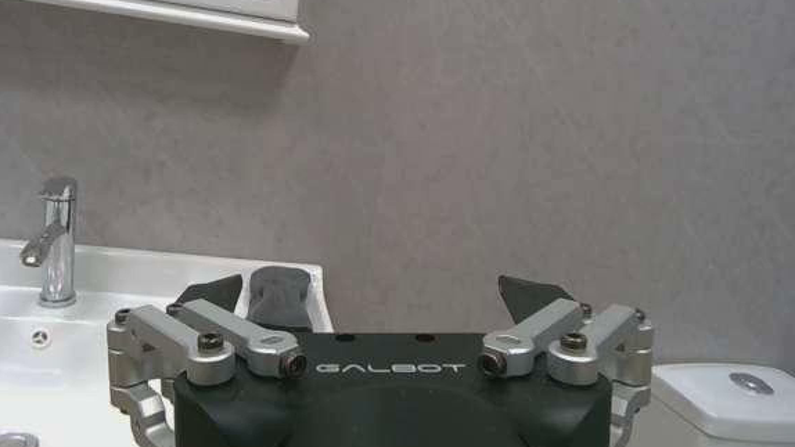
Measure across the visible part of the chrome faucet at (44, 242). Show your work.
Actual size ~ 6.2 cm
Opposite edges: (28, 242), (74, 243)
Size in the image = sqrt((74 - 28)**2 + (243 - 242)**2) = 46 px
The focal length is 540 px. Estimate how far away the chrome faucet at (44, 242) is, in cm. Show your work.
Depth = focal length * actual size / size in the image = 540 * 6.2 / 46 = 72.8 cm
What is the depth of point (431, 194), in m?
0.876
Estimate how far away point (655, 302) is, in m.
0.973
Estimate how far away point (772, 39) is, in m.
0.905
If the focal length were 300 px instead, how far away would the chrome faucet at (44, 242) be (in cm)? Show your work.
Depth = focal length * actual size / size in the image = 300 * 6.2 / 46 = 40.4 cm
